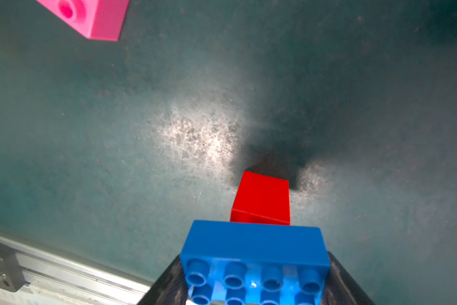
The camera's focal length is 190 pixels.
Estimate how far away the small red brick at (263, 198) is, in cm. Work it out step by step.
Physical span ~ 3.2 cm
Edges: (236, 196), (289, 200)
Span in pixels = sqrt((289 - 236)**2 + (200 - 196)**2) = 53 px
Depth = focal length * physical span / span in pixels = 190 * 3.2 / 53 = 11.5 cm
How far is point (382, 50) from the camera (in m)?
0.098
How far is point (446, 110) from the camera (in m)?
0.105
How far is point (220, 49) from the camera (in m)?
0.108
